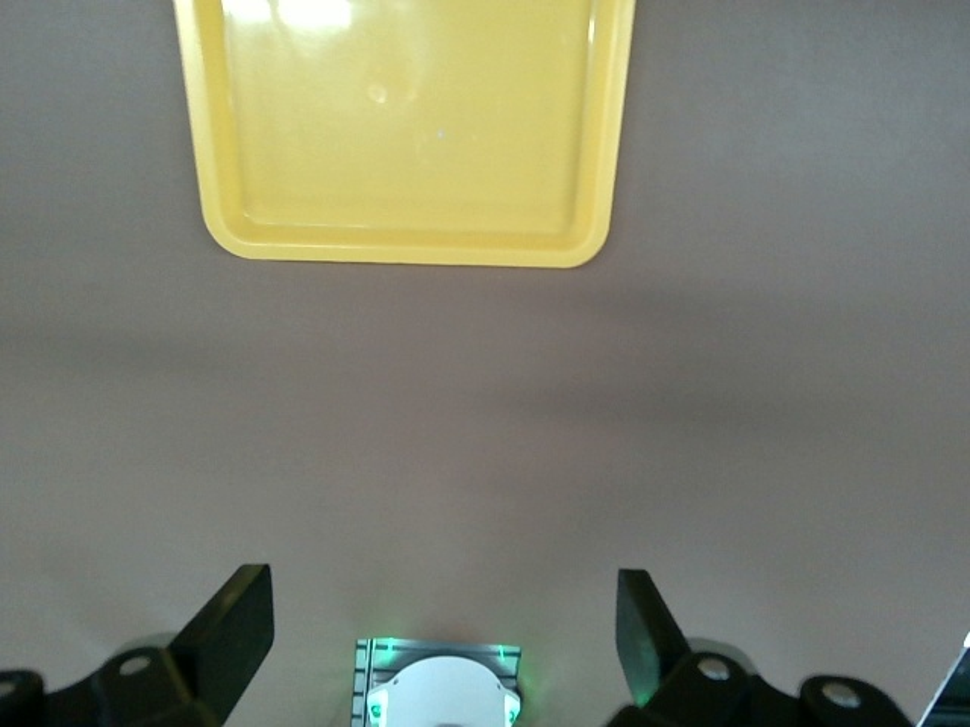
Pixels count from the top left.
Projected onto the approach axis, the distance from the fingertips to the yellow tray at pixel (x=411, y=123) comes to 13.6 inches.
To aim the arm at the yellow tray at pixel (x=411, y=123), jog it 2.0 inches left and 8.7 inches up.
